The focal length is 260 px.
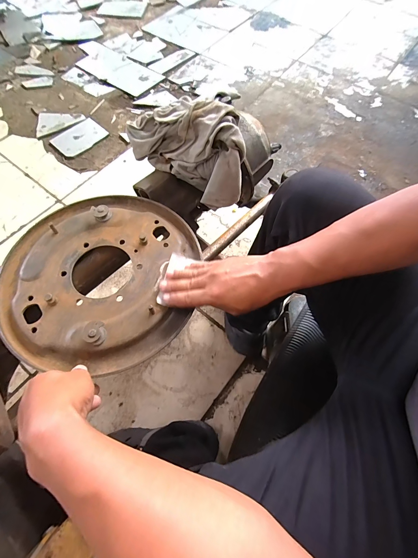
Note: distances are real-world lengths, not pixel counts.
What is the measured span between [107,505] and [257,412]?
33.2cm

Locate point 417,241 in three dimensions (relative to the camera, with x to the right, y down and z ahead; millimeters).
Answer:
(216, -39, 272)

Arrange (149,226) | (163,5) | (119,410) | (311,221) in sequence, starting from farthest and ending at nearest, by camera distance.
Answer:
(163,5) → (119,410) → (149,226) → (311,221)

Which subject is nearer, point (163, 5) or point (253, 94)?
point (253, 94)

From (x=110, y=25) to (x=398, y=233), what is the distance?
1.76 metres

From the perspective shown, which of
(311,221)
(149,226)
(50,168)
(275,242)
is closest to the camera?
(311,221)

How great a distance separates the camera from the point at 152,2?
143.0 centimetres

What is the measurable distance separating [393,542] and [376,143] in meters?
1.20

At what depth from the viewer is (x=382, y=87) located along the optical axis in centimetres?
115.9

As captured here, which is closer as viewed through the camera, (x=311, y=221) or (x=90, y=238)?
(x=311, y=221)

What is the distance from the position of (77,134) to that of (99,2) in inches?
41.04

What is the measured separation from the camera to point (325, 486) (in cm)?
24.6

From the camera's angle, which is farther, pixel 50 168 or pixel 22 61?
pixel 22 61

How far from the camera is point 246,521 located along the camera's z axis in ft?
0.56

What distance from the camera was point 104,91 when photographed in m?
1.14

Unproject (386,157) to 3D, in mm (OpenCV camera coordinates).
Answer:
(673, -459, 994)

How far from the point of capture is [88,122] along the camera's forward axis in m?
1.03

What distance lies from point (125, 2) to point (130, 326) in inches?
74.80

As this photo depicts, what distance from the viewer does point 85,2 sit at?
4.683ft

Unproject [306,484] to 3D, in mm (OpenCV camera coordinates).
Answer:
(92, 194, 248)

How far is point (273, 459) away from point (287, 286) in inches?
7.29

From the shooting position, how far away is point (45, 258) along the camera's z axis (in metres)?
0.41

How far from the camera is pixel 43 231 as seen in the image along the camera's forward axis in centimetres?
44.3
